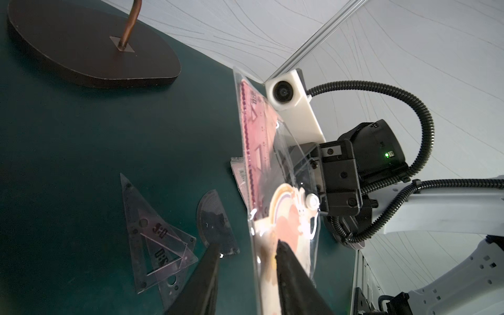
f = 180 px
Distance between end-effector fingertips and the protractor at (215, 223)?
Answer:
about 18.0cm
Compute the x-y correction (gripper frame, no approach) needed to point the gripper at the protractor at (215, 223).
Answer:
5.0cm to the left, 11.7cm down
